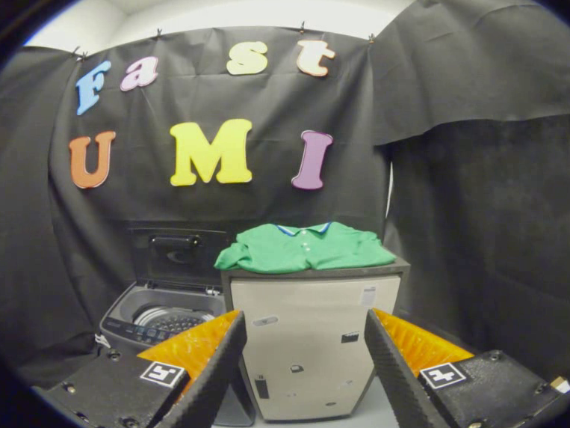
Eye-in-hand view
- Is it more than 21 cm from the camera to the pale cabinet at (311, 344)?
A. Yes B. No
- A.
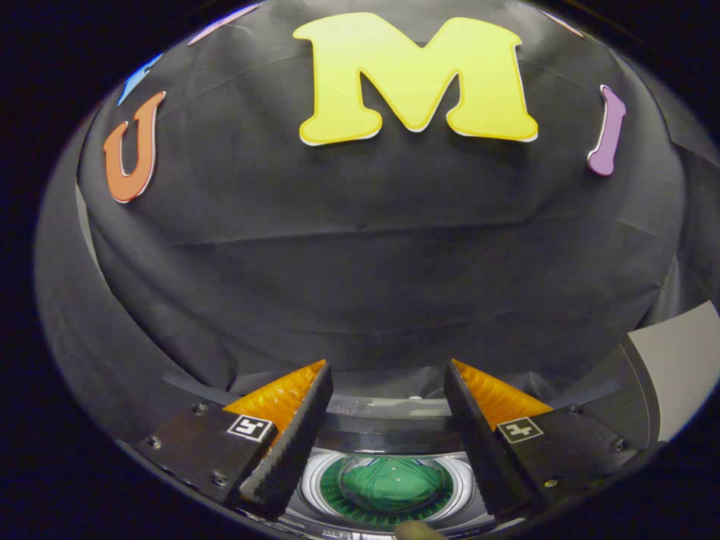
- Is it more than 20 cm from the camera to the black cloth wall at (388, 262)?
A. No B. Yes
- B.
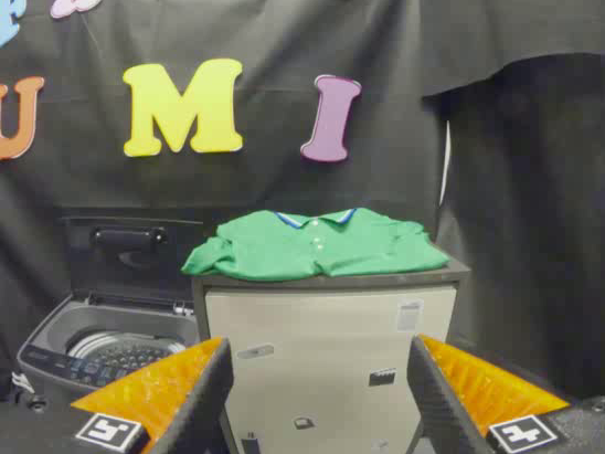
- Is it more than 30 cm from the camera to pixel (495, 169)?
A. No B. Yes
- B.
